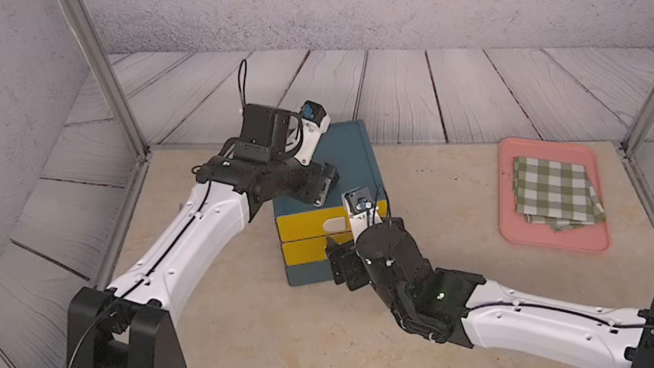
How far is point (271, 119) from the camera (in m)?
0.68
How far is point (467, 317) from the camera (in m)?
0.57
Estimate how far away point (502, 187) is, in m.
1.15
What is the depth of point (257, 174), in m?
0.62
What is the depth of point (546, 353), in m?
0.53
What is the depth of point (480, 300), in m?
0.58
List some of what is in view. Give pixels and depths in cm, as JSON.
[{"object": "green checked cloth", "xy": [553, 193], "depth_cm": 112.7}, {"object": "pink tray", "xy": [594, 237], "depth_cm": 106.4}]
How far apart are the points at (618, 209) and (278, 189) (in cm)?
77.3
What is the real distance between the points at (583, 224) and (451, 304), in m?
0.60
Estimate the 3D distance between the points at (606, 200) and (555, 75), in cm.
29.3
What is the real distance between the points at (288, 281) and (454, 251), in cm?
33.8
